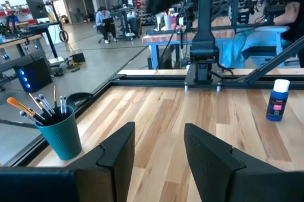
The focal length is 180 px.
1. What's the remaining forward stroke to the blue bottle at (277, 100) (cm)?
About 29.5 centimeters
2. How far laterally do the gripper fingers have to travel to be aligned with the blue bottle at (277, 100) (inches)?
Right: 11.6 inches
